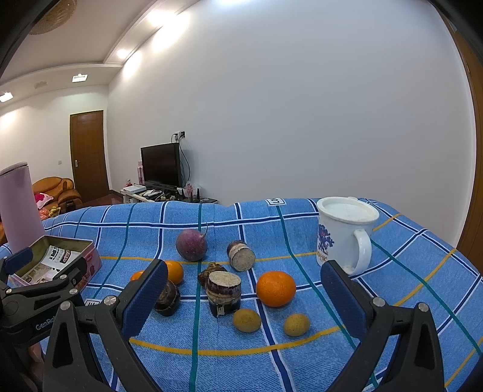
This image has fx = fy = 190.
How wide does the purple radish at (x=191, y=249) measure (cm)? 5.0
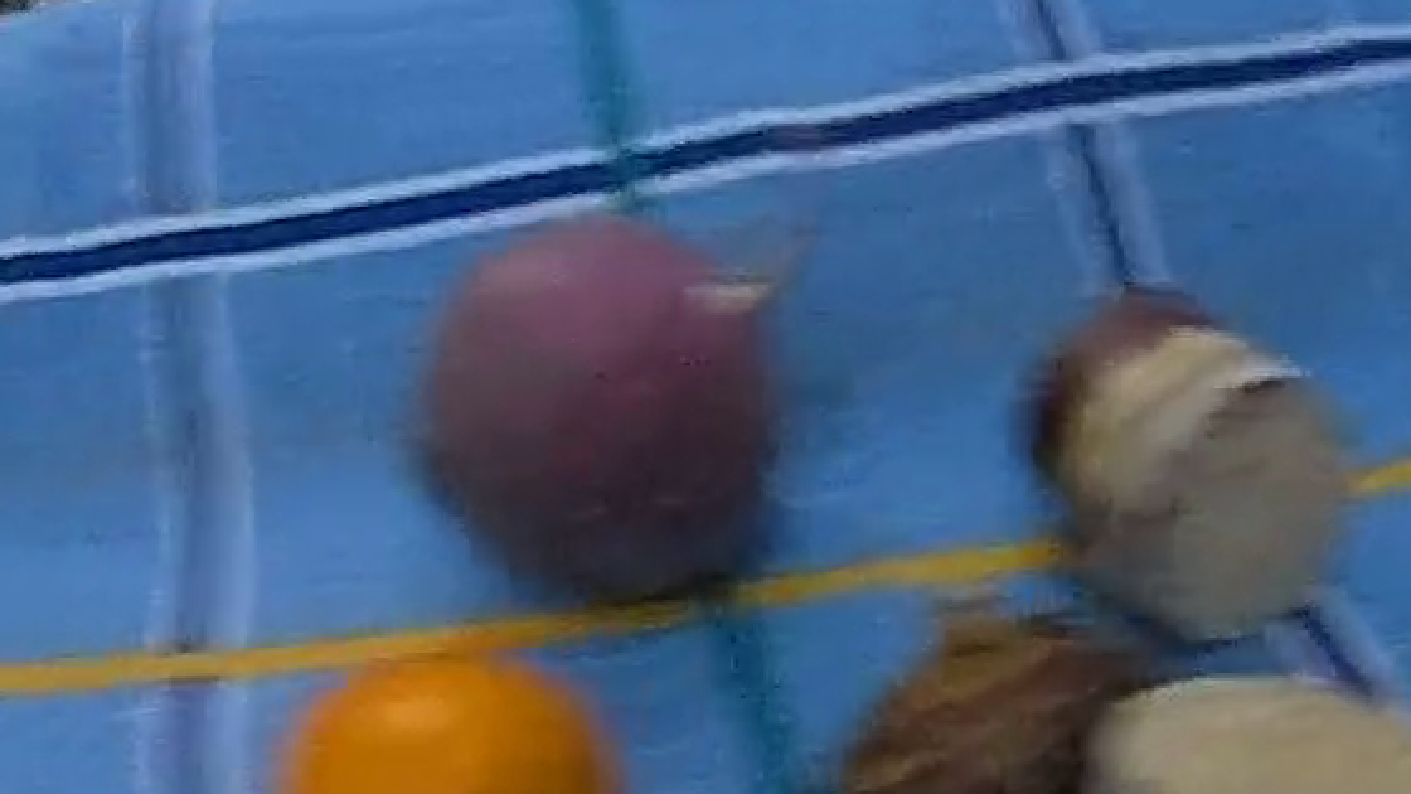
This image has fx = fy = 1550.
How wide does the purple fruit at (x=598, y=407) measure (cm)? 4.9
